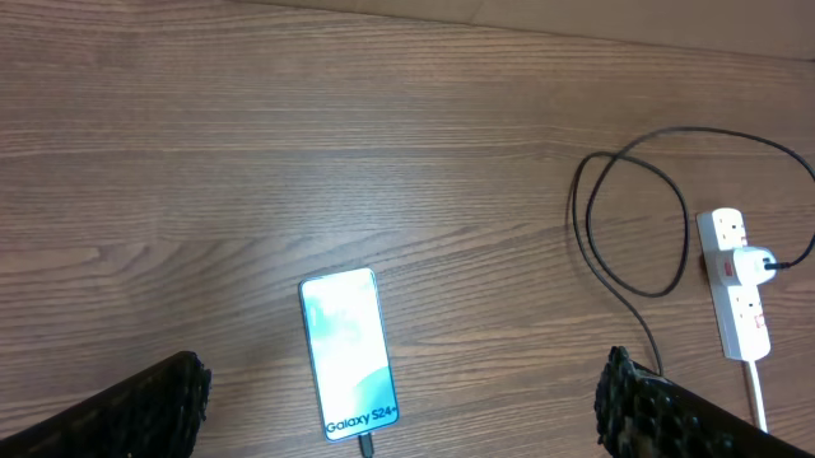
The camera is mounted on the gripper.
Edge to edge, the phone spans 0.072 metres.
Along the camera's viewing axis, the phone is 0.415 metres out.
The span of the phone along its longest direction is 0.158 metres.
